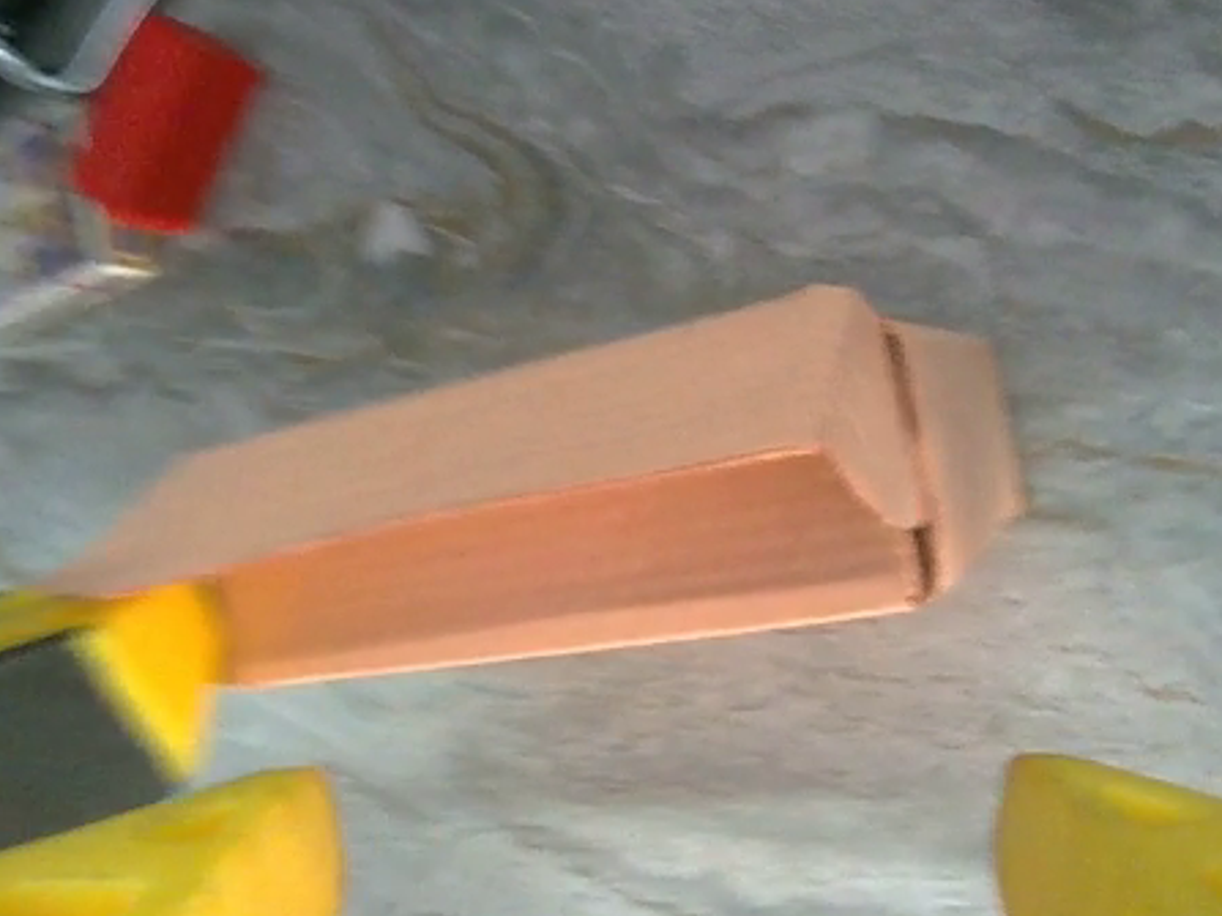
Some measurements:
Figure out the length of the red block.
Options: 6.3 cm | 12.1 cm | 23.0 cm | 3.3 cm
6.3 cm
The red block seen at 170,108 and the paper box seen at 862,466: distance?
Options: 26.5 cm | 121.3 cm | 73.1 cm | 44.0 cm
26.5 cm
